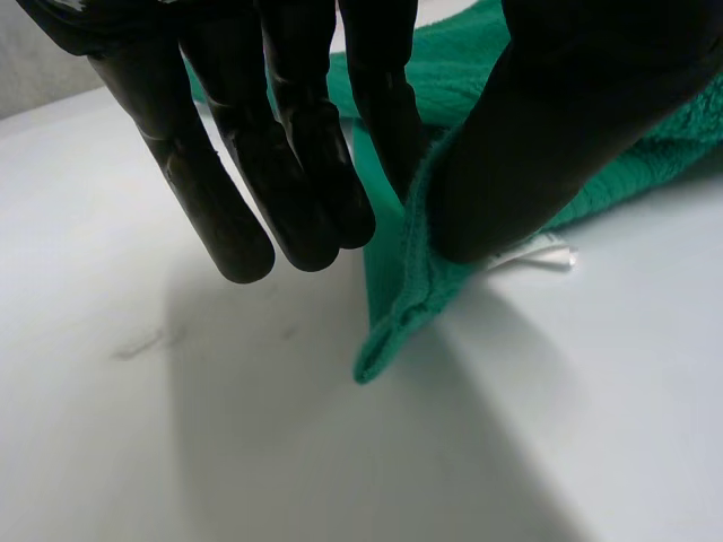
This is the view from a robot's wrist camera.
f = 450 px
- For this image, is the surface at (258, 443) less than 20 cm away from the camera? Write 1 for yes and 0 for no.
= 1
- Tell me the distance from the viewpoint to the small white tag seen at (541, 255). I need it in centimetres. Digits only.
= 15.2
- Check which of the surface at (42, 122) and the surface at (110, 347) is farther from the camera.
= surface at (42, 122)
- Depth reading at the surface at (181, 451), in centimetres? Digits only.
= 12.0
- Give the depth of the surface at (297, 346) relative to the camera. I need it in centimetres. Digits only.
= 13.9
